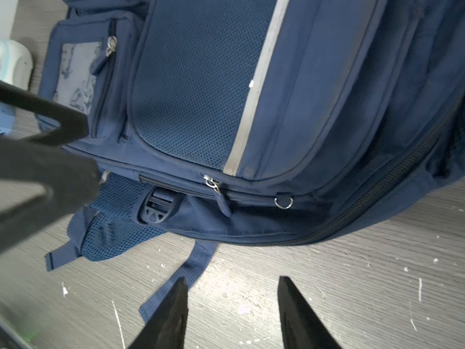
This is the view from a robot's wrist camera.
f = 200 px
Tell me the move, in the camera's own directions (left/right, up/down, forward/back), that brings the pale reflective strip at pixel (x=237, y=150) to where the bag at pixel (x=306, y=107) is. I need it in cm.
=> Right 4.0 cm, up 2.2 cm, back 1.7 cm
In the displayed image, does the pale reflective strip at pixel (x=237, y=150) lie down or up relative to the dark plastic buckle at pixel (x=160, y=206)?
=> Up
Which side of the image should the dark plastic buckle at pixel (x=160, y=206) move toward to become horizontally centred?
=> Right
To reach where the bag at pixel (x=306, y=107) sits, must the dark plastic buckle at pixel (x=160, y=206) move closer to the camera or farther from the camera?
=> Closer
